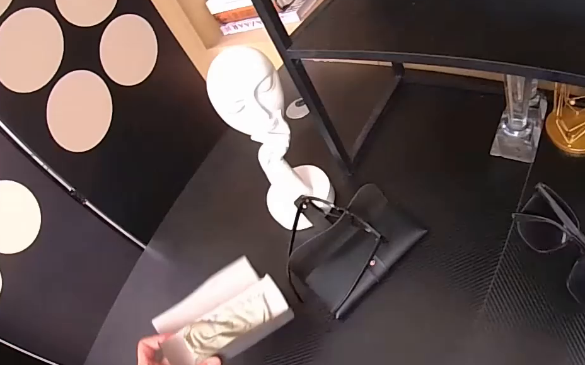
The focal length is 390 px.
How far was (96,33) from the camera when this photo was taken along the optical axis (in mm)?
650

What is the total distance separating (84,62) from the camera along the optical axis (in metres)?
0.64

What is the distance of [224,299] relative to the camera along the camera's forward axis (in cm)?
45.9

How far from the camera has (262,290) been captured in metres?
0.47

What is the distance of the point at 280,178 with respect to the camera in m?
0.54

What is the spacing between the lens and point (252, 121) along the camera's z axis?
0.47m

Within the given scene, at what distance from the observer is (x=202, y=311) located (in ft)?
1.48

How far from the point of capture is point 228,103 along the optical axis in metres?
0.45
